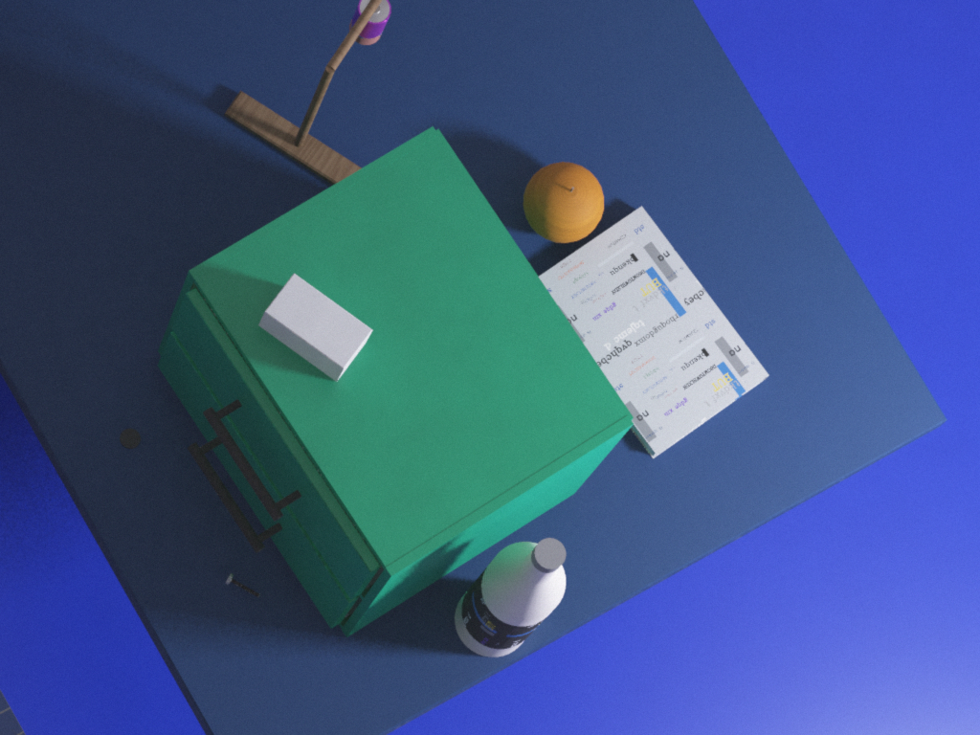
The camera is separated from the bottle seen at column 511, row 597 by 3.9 metres.
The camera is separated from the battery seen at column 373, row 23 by 4.0 metres.
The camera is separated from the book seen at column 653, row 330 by 4.2 metres.
